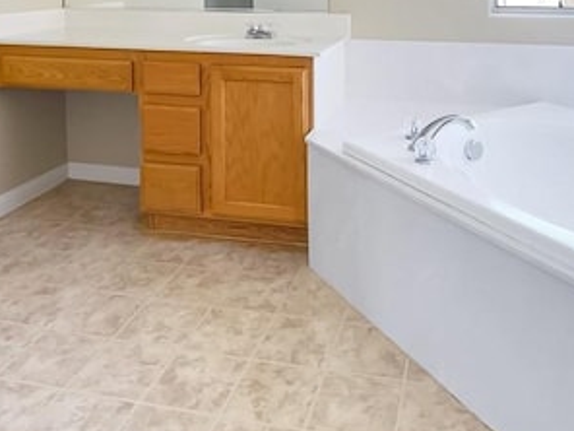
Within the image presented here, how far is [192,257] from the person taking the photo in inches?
125

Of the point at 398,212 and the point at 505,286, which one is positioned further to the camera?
the point at 398,212

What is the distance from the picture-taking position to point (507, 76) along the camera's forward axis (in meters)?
3.35

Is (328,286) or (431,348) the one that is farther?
(328,286)

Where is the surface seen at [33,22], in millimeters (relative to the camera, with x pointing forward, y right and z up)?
(3713, -1185, 913)

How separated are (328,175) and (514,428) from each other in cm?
121

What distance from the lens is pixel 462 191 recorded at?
202 centimetres

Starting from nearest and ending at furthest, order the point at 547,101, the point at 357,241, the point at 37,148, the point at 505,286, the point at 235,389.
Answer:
the point at 505,286 < the point at 235,389 < the point at 357,241 < the point at 547,101 < the point at 37,148

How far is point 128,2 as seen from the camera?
386 cm

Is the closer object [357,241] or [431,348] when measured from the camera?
[431,348]

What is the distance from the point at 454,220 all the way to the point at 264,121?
1249 millimetres

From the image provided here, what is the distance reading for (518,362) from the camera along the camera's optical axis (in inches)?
71.3

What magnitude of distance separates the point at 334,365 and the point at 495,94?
1655 millimetres

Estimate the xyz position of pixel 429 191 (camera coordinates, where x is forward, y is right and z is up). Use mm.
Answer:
(2136, 396, 68)

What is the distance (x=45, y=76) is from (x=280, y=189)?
3.78ft

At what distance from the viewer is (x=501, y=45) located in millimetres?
3330

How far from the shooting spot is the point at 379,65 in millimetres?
3502

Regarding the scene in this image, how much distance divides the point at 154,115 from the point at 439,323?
1.63 meters

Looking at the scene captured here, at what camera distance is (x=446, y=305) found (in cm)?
210

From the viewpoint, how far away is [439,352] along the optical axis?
7.08 ft

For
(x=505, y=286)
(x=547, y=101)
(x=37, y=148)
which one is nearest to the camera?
(x=505, y=286)

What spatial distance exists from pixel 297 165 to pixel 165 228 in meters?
0.71

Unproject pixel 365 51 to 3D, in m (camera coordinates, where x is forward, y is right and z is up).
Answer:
(3.51, 0.36, 0.75)
